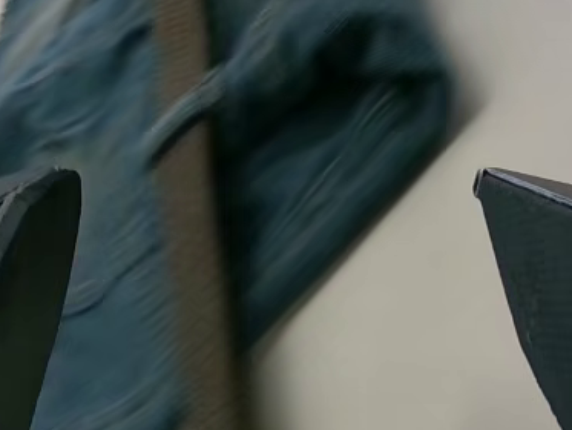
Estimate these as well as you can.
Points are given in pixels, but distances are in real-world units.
The spot at (71, 95) from the spot at (506, 83), distance? Answer: 27.6 cm
The spot at (563, 271) from the spot at (557, 410), distance? Answer: 2.0 cm
The spot at (46, 39) from the spot at (221, 327), distance? Answer: 36.3 cm
what is distance of the spot at (557, 410) to the camera Answer: 8.6 cm
Distance of the spot at (46, 39) from camera < 25 cm? Answer: nope
Say the depth of the spot at (506, 83). Answer: 14.8 cm
When you look at this picture and think about how far things are from the camera, which would you say is nearer, the spot at (221, 327) or the spot at (563, 271)? Answer: the spot at (563, 271)
